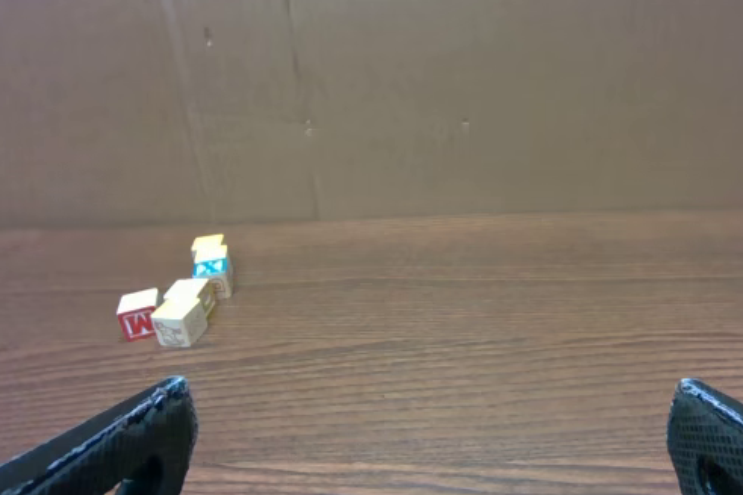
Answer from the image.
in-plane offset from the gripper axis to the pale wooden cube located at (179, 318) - 20.7 centimeters left and 16.6 centimeters down.
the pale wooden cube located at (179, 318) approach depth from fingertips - 26.1 centimeters.
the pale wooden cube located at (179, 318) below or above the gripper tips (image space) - Above.
